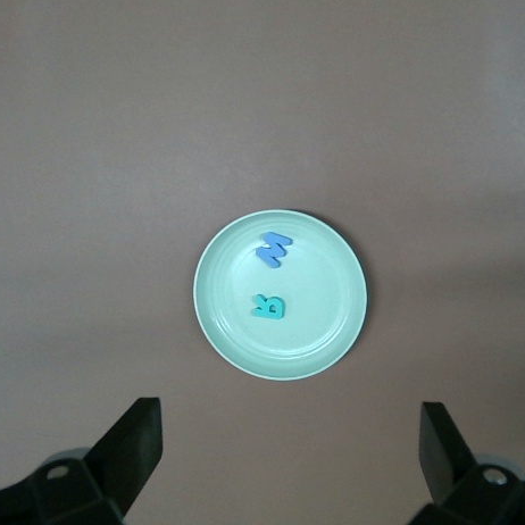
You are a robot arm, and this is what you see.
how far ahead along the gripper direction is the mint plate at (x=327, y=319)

roughly 35.2 cm

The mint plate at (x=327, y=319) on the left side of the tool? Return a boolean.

false

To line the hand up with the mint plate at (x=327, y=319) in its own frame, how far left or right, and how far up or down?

right: 2.0 cm and down: 4.3 cm

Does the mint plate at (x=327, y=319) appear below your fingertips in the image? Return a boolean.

false

